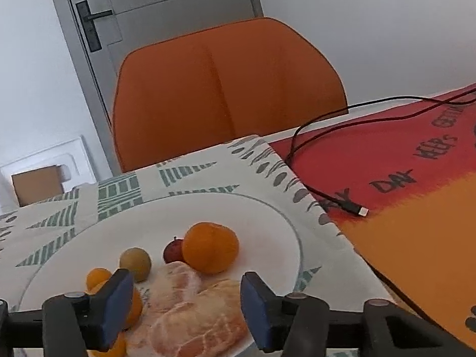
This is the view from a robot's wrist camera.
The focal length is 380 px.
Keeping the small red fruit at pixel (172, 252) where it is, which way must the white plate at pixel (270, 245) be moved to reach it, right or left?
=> Left
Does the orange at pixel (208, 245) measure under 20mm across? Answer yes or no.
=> No
